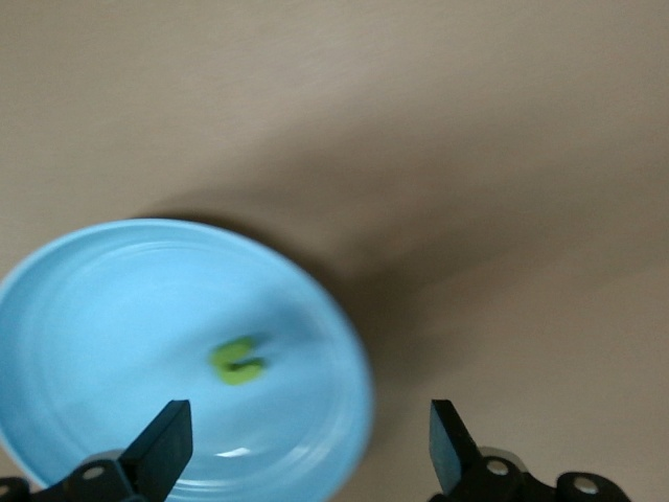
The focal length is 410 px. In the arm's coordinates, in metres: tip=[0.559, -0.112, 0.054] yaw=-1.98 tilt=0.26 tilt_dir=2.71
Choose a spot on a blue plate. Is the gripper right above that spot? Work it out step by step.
Blue plate: pixel (315, 303)
Going straight down, the gripper lands at: (318, 341)
Error right in the picture ≈ -0.001 m
Error up in the picture ≈ 0.025 m
Picture right, in the arm's axes = (cos(yaw), sin(yaw)) = (cos(-1.98), sin(-1.98)) = (-0.398, -0.917)
Picture up, in the arm's axes = (-sin(yaw), cos(yaw)) = (0.917, -0.398)
Move = error right × picture right + error up × picture up = -0.001 × (-0.398, -0.917) + 0.025 × (0.917, -0.398) = (0.023, -0.009) m
Goal = tip + move = (0.559, -0.112) + (0.023, -0.009) = (0.582, -0.121) m
Length of the move = √(0.023² + (-0.009)²) = 0.025 m
Lined up (within 0.02 m)? 0.025 ≥ 0.02, so no
